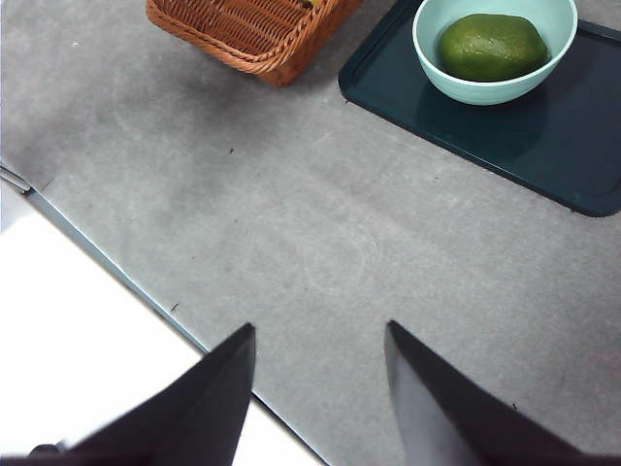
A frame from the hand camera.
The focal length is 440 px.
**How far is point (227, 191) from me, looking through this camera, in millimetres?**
412 millimetres.

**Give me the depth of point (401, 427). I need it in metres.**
0.107 metres.

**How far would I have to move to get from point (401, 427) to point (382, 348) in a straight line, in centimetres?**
22.3 centimetres.

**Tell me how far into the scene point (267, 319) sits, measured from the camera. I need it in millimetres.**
354 millimetres.

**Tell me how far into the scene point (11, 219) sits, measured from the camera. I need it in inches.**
18.3 inches.

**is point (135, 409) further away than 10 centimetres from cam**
Nope.

